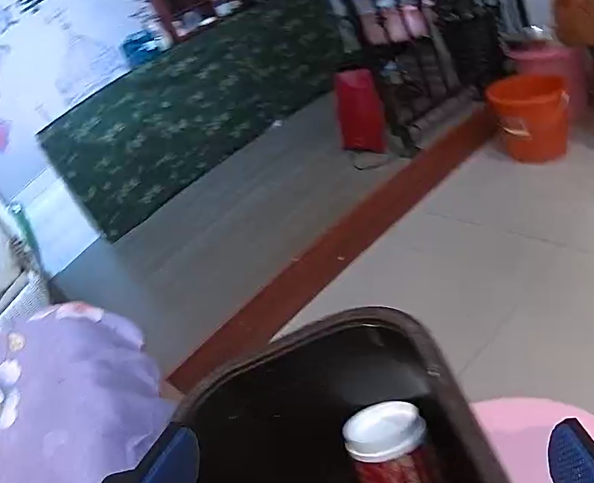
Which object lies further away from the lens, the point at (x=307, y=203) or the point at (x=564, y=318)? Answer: the point at (x=307, y=203)
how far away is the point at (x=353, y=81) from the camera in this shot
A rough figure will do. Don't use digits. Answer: one hundred sixty-eight centimetres
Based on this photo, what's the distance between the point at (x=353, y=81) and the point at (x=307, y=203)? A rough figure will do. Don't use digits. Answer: fifty centimetres
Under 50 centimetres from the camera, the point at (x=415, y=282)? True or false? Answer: false
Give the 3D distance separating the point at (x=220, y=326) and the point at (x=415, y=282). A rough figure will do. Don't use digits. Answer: fifty-seven centimetres
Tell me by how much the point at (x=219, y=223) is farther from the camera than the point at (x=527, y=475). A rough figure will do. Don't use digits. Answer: one hundred forty-five centimetres
